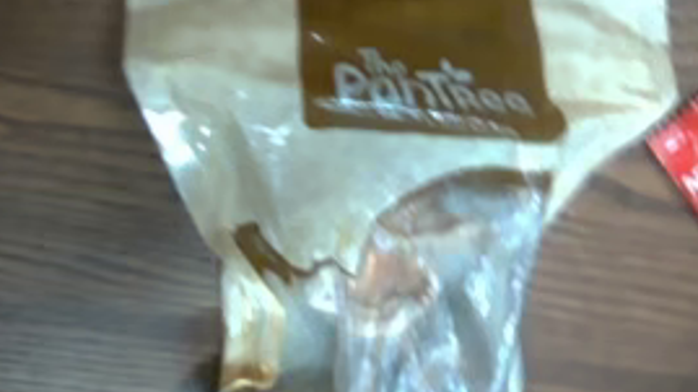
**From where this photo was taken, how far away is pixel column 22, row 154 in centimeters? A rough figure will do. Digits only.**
25

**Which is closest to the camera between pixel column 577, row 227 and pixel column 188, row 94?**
pixel column 188, row 94

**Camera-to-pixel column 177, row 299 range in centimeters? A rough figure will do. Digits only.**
27

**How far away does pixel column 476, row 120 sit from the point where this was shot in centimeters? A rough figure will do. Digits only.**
22

